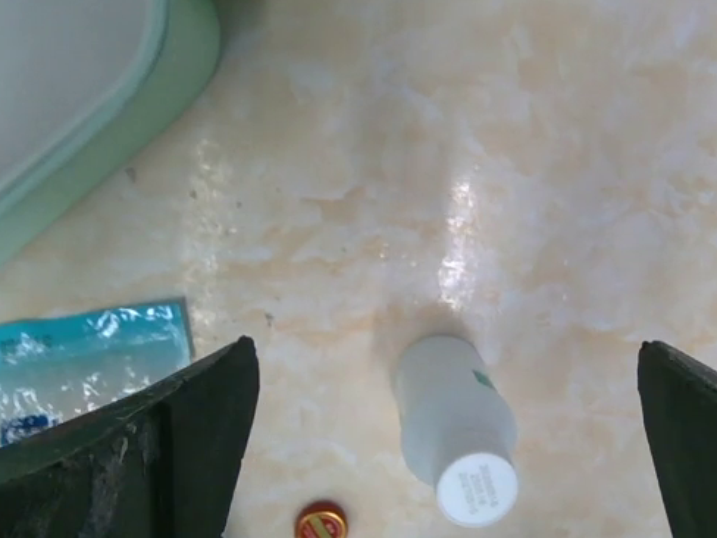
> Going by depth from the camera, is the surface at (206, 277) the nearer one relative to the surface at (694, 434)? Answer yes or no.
No
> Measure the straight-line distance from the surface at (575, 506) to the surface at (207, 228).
Roughly 23.4 cm.
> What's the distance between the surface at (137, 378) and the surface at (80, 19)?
15.1 cm or so.
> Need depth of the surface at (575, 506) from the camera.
That's 32.7 cm.
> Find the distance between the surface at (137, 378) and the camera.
30.4 cm, roughly.
